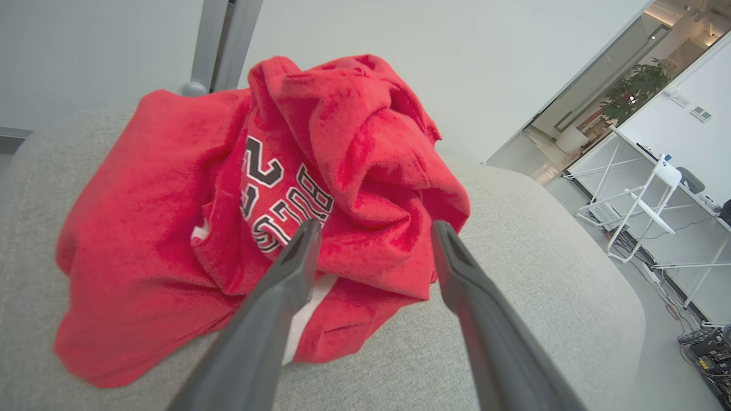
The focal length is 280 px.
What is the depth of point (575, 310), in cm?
38.6
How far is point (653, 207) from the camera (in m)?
2.351
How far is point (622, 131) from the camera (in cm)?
291.7
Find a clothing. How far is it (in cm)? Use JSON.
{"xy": [235, 163], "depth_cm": 13.5}
